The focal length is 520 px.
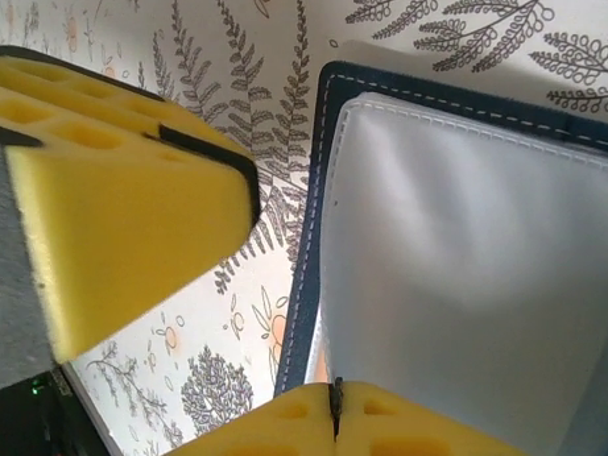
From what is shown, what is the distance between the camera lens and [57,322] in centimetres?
8.1

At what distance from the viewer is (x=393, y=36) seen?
0.11 m

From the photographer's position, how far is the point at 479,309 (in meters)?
0.10

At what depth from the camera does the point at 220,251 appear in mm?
98

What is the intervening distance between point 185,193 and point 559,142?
0.06 m

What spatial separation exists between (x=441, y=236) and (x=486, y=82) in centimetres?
3.1

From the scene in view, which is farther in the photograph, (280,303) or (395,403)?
(280,303)

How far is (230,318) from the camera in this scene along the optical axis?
0.591 ft

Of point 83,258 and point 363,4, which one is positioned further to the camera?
point 363,4

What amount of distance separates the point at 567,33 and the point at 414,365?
0.236 feet

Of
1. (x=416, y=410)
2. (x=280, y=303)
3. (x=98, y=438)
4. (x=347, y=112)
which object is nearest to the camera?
(x=416, y=410)

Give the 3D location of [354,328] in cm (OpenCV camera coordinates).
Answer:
(1.2, 2.4, 12.5)

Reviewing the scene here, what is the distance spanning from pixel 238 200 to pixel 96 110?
35mm

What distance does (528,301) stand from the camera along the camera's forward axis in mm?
89

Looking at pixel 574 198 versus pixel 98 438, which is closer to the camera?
pixel 574 198

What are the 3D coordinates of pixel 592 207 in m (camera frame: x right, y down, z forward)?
(0.046, -0.003, 0.079)

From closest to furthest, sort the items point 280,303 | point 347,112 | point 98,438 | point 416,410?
1. point 416,410
2. point 347,112
3. point 280,303
4. point 98,438

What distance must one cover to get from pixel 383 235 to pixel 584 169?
0.148ft

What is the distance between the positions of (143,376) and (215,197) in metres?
0.18

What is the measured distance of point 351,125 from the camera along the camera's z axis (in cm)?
11.6

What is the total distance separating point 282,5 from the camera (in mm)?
139

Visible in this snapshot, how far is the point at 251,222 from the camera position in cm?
10.2

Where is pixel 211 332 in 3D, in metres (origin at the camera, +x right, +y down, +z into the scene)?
(-0.034, 0.038, 0.192)
